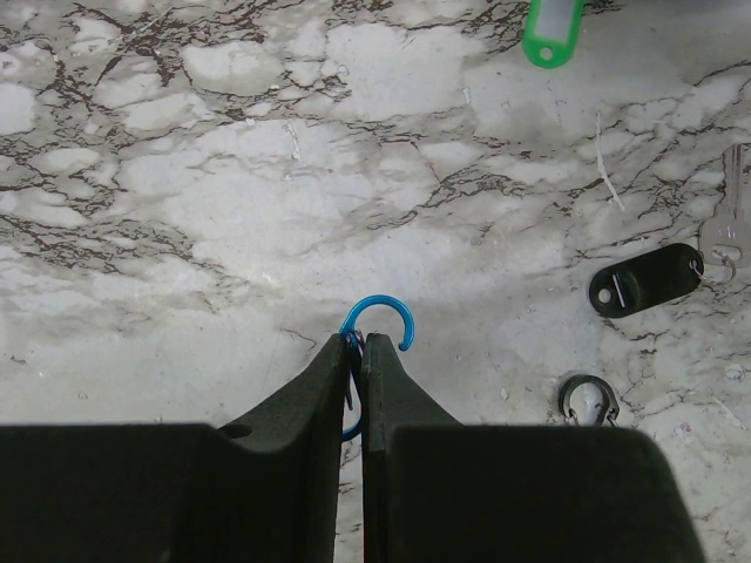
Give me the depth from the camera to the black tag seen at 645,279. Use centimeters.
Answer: 18.8 cm
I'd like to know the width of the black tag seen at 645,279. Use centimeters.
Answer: 2.1 cm
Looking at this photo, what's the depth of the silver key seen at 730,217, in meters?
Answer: 0.194 m
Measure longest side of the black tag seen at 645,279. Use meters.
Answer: 0.050 m
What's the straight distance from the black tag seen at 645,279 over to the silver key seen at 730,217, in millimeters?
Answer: 48 mm
